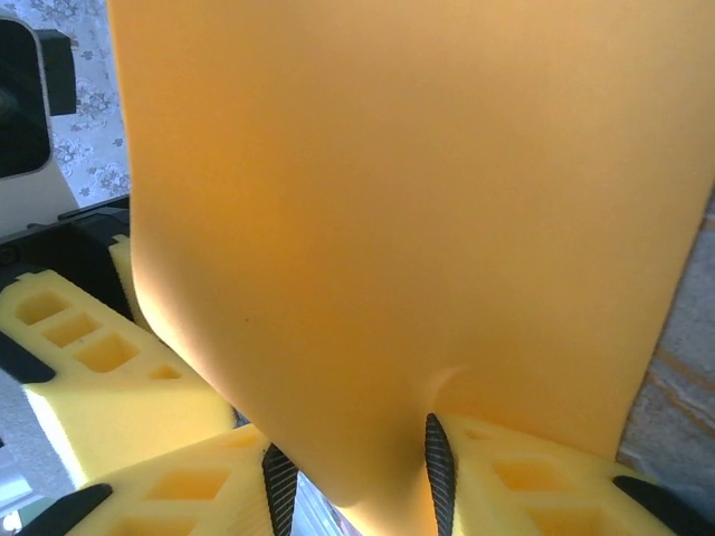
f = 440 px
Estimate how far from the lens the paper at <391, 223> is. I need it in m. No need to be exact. Close to 0.08 m.
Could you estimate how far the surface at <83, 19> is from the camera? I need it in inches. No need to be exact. Somewhere near 22 in.
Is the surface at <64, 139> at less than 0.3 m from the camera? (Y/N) N.
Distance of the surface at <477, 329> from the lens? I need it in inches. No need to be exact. 3 in from the camera.
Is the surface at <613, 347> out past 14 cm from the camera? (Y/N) N.
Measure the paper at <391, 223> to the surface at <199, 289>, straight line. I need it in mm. About 39 mm, straight-line.
